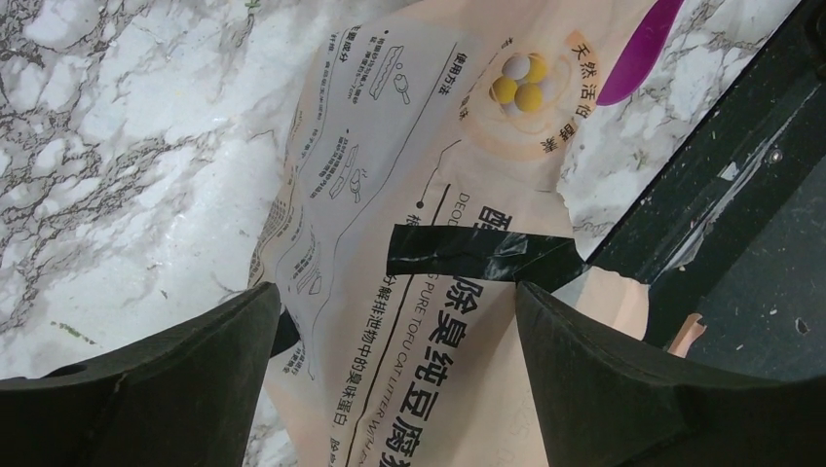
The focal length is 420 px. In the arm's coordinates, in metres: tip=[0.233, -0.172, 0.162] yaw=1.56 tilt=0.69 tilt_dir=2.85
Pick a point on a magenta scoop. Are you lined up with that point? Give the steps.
Magenta scoop: at (638, 58)
Where the gripper would land if it went straight down: (396, 291)
Offset right in the image ≈ 0.179 m
Offset up in the image ≈ 0.106 m
Image right, in the arm's axes = (cos(yaw), sin(yaw)) = (cos(1.56), sin(1.56)) = (0.011, 1.000)
Image up, in the arm's axes = (-sin(yaw), cos(yaw)) = (-1.000, 0.011)
Move = offset right × image right + offset up × image up = 0.179 × (0.011, 1.000) + 0.106 × (-1.000, 0.011) = (-0.104, 0.180) m
Goal = tip + move = (0.233, -0.172) + (-0.104, 0.180) = (0.129, 0.008) m
Length of the move = √((-0.104)² + 0.180²) = 0.208 m
Lined up (within 0.02 m)? 0.208 ≥ 0.02, so no
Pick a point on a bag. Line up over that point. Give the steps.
Bag: at (451, 91)
Where the gripper would land if it went straight down: (396, 291)
Offset right in the image ≈ 0.025 m
Offset up in the image ≈ 0.070 m
Image right, in the arm's axes = (cos(yaw), sin(yaw)) = (cos(1.56), sin(1.56)) = (0.011, 1.000)
Image up, in the arm's axes = (-sin(yaw), cos(yaw)) = (-1.000, 0.011)
Move = offset right × image right + offset up × image up = 0.025 × (0.011, 1.000) + 0.070 × (-1.000, 0.011) = (-0.070, 0.026) m
Goal = tip + move = (0.233, -0.172) + (-0.070, 0.026) = (0.163, -0.146) m
Length of the move = √((-0.070)² + 0.026²) = 0.075 m
Already lined up (within 0.02 m)? 0.075 ≥ 0.02, so no
